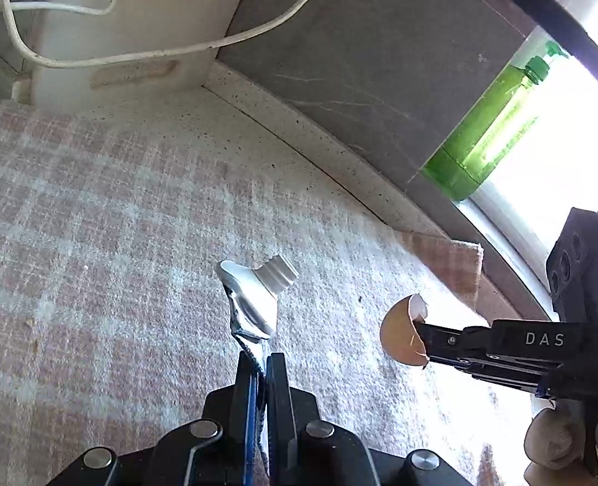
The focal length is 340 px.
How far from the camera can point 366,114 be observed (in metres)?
0.425

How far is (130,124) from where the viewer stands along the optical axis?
0.294 metres

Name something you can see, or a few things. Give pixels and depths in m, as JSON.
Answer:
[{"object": "speckled stone bench", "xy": [259, 115], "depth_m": 0.439}, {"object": "green plastic bottle", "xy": [494, 121], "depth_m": 0.406}, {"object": "pink-and-white checked cloth", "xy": [49, 235], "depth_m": 0.176}, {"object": "squeezed silver toothpaste tube", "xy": [253, 297], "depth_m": 0.117}]

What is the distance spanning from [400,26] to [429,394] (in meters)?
0.409

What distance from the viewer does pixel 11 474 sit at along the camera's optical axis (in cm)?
8.5

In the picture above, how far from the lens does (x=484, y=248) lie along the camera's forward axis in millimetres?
437

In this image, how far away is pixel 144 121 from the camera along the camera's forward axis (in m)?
0.315

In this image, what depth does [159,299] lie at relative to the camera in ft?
0.642

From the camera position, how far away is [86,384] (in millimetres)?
138

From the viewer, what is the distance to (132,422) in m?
0.139

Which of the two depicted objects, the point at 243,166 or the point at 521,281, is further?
the point at 521,281

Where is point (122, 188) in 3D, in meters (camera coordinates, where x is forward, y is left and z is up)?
(0.234, 0.134, 0.044)

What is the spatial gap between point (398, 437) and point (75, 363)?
0.220m

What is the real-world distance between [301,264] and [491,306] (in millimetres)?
348

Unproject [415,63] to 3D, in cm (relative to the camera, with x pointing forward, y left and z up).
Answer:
(37.1, -15.1, 22.8)

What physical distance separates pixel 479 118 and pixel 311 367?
16.03 inches

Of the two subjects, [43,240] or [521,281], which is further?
[521,281]

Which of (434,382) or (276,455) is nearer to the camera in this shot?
(276,455)
